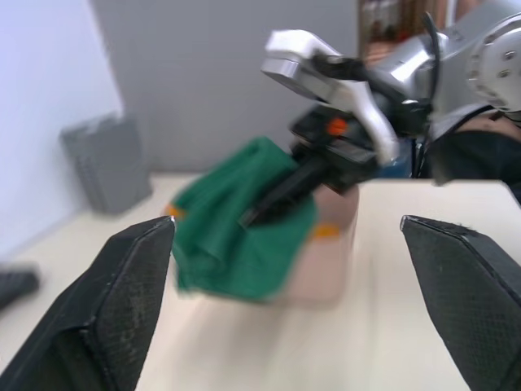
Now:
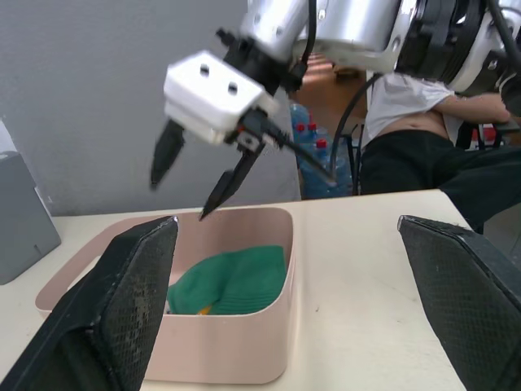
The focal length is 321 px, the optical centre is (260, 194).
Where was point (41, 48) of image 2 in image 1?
[155, 31]
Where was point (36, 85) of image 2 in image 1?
[145, 61]
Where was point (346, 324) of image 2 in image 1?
[393, 279]
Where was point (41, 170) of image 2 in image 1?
[139, 134]
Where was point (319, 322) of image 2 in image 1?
[369, 275]
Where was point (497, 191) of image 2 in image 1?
out of view
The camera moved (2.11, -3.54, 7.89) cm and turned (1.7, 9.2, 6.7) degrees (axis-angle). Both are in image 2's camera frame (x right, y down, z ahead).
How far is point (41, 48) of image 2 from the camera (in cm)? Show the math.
In image 1: (155, 31)
Lens distortion: small
Corrected for the turn = (155, 31) rotated by (-1.7, -9.2, -6.7) degrees = (77, 48)
Parallax in x = 77 - 41 = 36 px
Pixels from centre = 77 - 260 = -183 px
Depth = (focal length * move right - pixels from centre * move ahead) / parallax = (321 * 2.11 - (-183) * 7.89) / 36 = (677.31 - (-1443.87)) / 36 = 2121.18 / 36 = 58.9 cm
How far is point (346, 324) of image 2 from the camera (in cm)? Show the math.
In image 1: (393, 279)
Lens distortion: small
Corrected for the turn = (393, 279) rotated by (-1.7, -9.2, -6.7) degrees = (346, 272)
Parallax in y = 272 - 324 = -52 px
Pixels from centre = 272 - 194 = 78 px
Depth = (focal length * move down - pixels from centre * move ahead) / parallax = (321 * (-3.54) - 78 * 7.89) / (-52) = (-1136.34 - 615.42) / (-52) = -1751.76 / (-52) = 33.7 cm
